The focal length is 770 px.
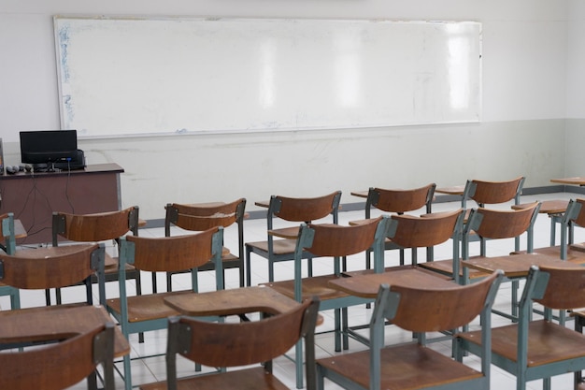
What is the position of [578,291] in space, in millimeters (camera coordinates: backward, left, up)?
(-2746, -1019, -342)

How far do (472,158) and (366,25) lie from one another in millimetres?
2339

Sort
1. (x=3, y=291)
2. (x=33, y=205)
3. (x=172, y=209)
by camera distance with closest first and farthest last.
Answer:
1. (x=3, y=291)
2. (x=172, y=209)
3. (x=33, y=205)

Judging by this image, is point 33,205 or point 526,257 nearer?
point 526,257

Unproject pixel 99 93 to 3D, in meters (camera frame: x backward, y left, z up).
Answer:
(-8.07, 2.02, 1.06)

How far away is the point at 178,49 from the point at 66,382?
21.9 ft

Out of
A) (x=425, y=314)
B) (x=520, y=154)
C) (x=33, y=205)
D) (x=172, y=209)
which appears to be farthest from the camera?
(x=520, y=154)

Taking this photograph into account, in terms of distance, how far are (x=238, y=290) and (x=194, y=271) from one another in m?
0.98

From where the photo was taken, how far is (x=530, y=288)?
2674 millimetres

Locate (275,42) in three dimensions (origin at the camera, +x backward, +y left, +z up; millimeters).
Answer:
(-8797, 197, 1736)

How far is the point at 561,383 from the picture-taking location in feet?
11.9

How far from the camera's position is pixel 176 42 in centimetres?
834

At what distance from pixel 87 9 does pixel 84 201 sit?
2.22 metres

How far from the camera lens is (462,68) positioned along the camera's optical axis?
32.3 ft

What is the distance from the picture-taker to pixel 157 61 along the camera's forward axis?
8.28m

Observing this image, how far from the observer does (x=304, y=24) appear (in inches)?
351

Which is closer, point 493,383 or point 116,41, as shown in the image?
point 493,383

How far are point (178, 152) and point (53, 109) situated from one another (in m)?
1.39

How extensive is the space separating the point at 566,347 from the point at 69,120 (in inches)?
246

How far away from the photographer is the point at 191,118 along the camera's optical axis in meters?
8.50

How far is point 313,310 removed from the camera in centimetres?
228

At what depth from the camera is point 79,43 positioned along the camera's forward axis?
7.95 m

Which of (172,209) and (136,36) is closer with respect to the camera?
(172,209)
